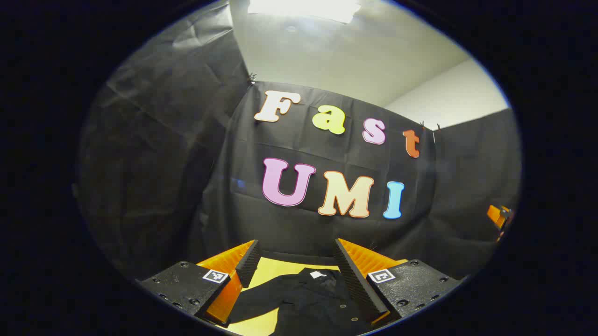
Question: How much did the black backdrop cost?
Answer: I can't tell from the photo.

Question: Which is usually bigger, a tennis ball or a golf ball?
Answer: A tennis ball is usually bigger than a golf ball.

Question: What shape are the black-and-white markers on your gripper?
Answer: The markers are square.

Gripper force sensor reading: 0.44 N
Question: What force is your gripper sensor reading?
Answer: My gripper force sensor reads 0.44 N.

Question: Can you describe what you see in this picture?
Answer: Through a round fisheye view, I see my gripper's orange fingers above a yellow surface with a dark cloth-like item on it, facing a black backdrop with colorful letters spelling "Fast UMI".

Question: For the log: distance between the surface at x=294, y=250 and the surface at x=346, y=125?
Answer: Approximately 978 millimetres

